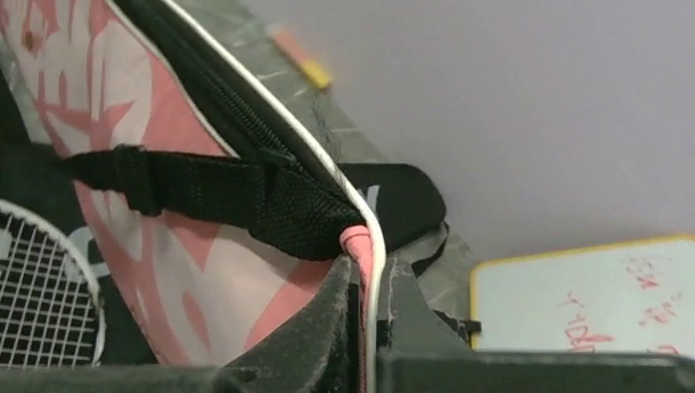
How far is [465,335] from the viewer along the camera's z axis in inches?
25.38

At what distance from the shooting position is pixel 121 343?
44.5cm

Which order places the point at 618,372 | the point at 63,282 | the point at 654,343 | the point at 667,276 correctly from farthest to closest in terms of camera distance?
the point at 667,276, the point at 654,343, the point at 63,282, the point at 618,372

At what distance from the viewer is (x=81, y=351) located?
42.9cm

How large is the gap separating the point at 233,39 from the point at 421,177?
0.31 meters

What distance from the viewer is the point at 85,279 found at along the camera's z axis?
0.46 meters

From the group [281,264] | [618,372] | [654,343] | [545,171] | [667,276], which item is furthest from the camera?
[545,171]

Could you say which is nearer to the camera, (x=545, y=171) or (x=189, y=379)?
(x=189, y=379)

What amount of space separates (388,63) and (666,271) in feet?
1.40

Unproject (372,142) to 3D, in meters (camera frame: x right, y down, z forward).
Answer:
(0.037, -0.075, 0.809)

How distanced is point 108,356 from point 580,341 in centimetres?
45.1

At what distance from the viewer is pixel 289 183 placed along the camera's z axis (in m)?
0.16

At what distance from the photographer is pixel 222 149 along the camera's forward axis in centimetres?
17.8

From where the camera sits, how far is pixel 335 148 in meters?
0.75

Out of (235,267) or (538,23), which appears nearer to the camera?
(235,267)

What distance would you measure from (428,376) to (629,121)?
27.00 inches

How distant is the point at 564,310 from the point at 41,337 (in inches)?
19.78

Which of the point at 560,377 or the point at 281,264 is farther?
the point at 281,264

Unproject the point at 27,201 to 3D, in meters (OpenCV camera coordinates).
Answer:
(-0.251, 0.004, 0.477)

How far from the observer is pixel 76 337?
433 millimetres

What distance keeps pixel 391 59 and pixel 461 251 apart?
0.897ft

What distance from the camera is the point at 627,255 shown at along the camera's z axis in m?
0.66

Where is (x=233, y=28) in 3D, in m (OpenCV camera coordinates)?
(-0.150, -0.223, 0.785)
